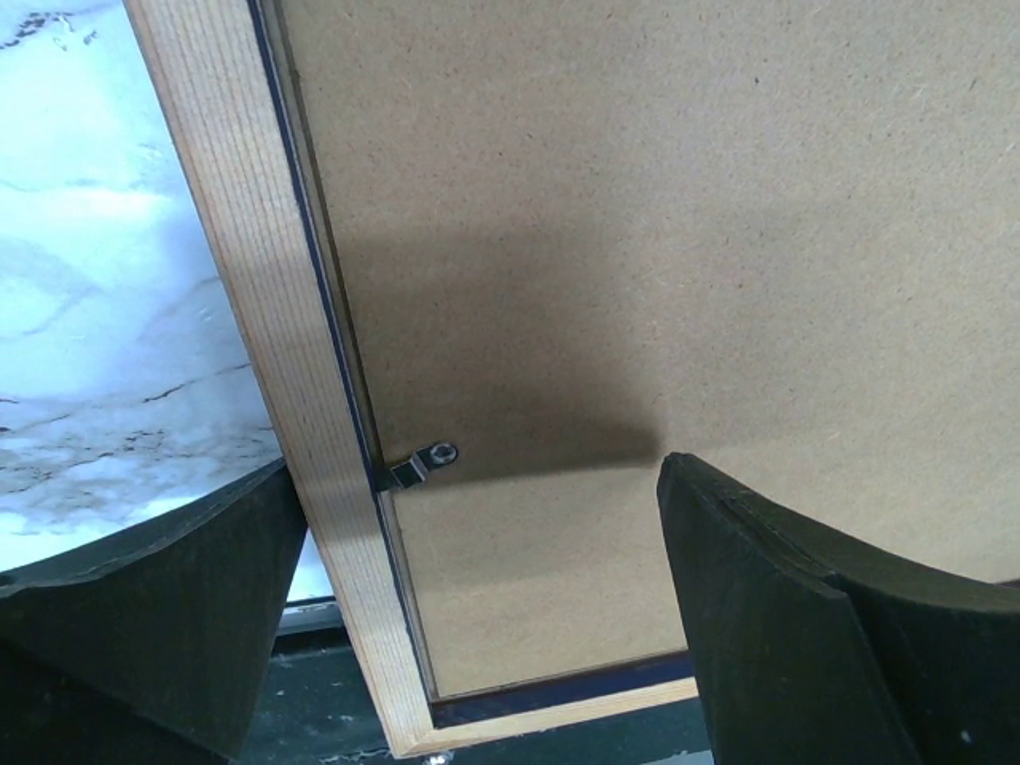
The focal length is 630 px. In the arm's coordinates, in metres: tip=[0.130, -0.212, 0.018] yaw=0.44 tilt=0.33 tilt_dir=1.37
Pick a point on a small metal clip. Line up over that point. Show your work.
Small metal clip: pixel (411, 470)
Where the gripper would land: (486, 464)
Error right in the image ≈ -0.018 m
Error up in the image ≈ 0.003 m
Image right, in the arm's axes = (cos(yaw), sin(yaw)) = (cos(0.44), sin(0.44)) = (0.905, 0.426)
Image up, in the arm's axes = (-sin(yaw), cos(yaw)) = (-0.426, 0.905)
Move = error right · image right + error up · image up = -0.018 · (0.905, 0.426) + 0.003 · (-0.426, 0.905) = (-0.018, -0.005) m
Goal = tip + move = (0.130, -0.212) + (-0.018, -0.005) = (0.112, -0.217) m
Distance to move = √((-0.018)² + (-0.005)²) = 0.019 m
Already lined up (within 0.02 m)? 0.019 < 0.02, so yes
